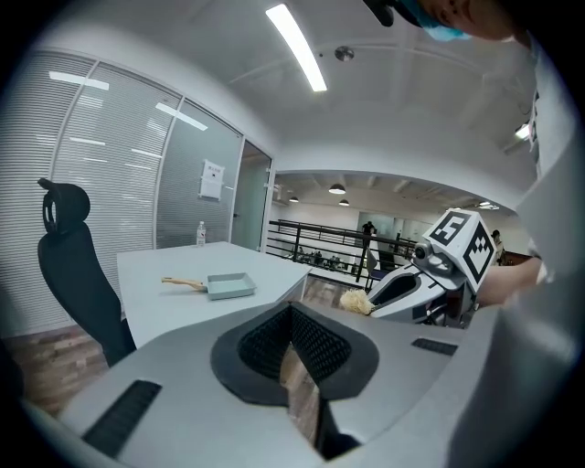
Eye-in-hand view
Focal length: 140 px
Input: Estimate depth: the point at (288, 151).
Output: 2.61 metres
Input: what depth is the point at (255, 149) at
Output: 2.19 metres
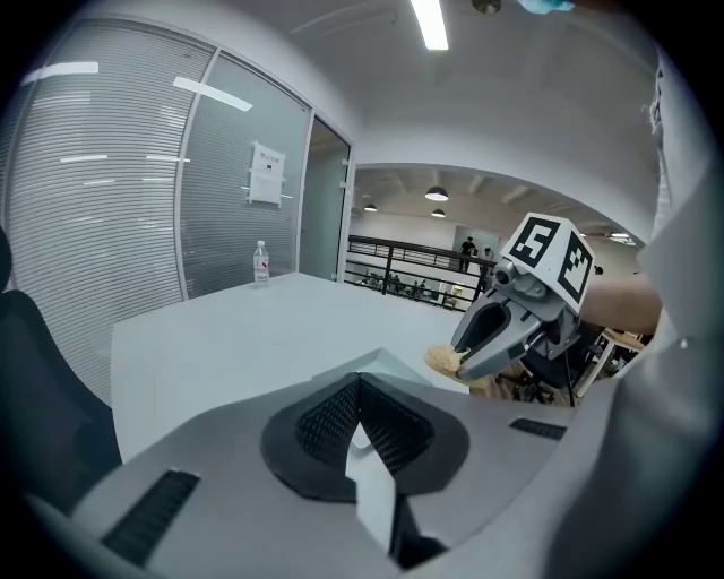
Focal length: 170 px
Input: Estimate depth: the point at (371, 160).
Output: 2.04 metres
Input: what depth is the point at (329, 224) at
Output: 2.23 metres
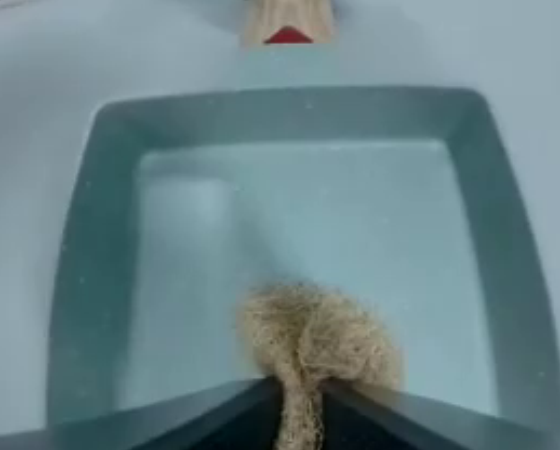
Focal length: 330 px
Input: Estimate depth: the point at (124, 42).
Output: 0.19 metres
Input: what depth is the point at (431, 31) at
Output: 0.17 metres
